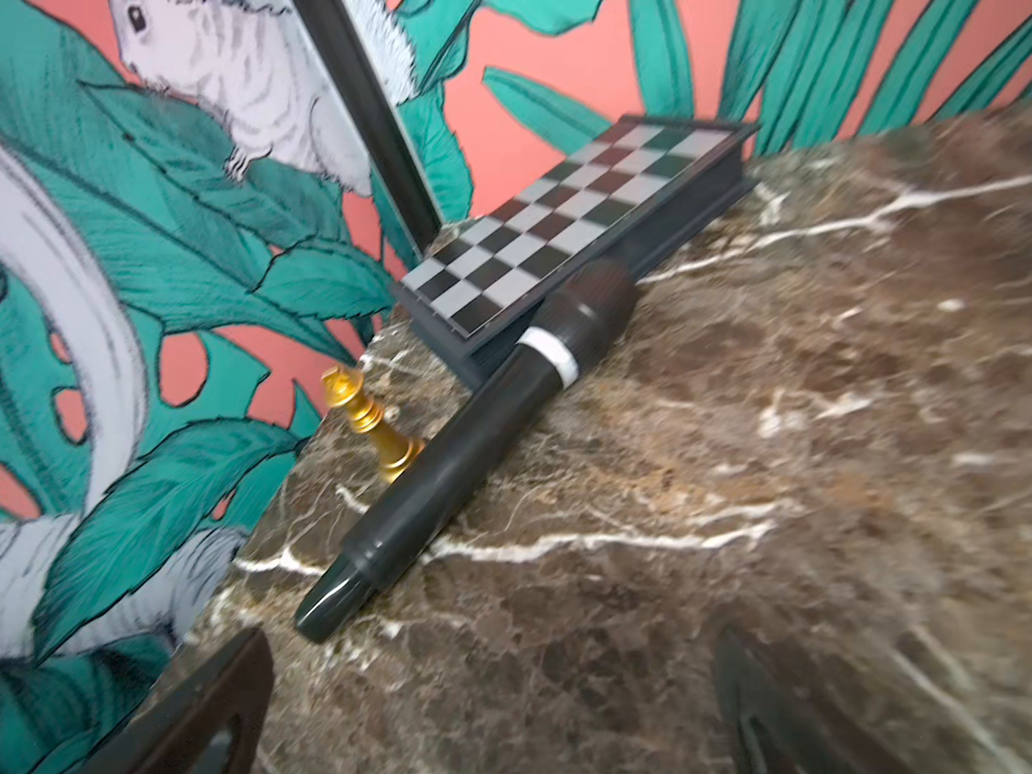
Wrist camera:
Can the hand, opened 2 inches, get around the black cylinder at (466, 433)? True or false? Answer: True.
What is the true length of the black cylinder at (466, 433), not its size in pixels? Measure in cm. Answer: 23.3
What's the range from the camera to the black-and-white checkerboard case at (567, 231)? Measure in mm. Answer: 300
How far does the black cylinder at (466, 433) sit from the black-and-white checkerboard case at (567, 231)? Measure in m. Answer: 0.155
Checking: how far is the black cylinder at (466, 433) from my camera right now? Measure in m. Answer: 0.223
